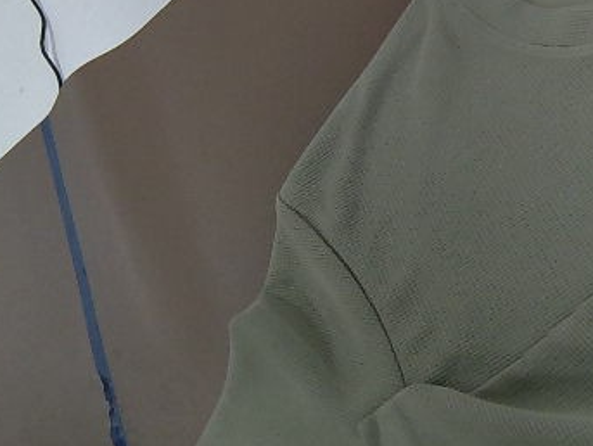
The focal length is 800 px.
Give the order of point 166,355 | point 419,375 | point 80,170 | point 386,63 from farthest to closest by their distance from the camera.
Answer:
point 80,170 → point 166,355 → point 386,63 → point 419,375

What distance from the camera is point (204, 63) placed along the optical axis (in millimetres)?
501

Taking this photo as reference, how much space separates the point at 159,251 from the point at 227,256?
5.5 centimetres

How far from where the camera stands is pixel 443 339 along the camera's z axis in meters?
0.37

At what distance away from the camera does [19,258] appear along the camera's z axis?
0.58 m

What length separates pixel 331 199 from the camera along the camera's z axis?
42.1 cm

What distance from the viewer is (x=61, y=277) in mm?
548

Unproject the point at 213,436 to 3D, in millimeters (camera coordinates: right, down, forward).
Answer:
(-44, 114, 443)

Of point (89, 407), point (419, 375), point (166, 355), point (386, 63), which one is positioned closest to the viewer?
point (419, 375)

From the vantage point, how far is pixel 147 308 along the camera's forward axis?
493mm

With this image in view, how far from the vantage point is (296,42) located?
45.7cm

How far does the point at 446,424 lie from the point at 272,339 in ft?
0.37

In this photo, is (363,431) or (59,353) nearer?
(363,431)

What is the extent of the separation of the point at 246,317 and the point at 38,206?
0.699 feet

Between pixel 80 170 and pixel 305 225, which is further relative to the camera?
pixel 80 170

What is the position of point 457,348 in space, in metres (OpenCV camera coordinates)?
(0.073, 0.057, 0.361)

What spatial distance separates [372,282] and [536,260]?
87 mm

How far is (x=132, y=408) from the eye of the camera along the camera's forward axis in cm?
48.5

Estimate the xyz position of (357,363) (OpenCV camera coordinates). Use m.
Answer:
(0.030, 0.069, 0.394)

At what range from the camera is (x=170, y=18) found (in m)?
0.53

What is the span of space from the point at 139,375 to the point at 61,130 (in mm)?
193

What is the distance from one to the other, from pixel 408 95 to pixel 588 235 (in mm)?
121

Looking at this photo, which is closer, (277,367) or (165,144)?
(277,367)
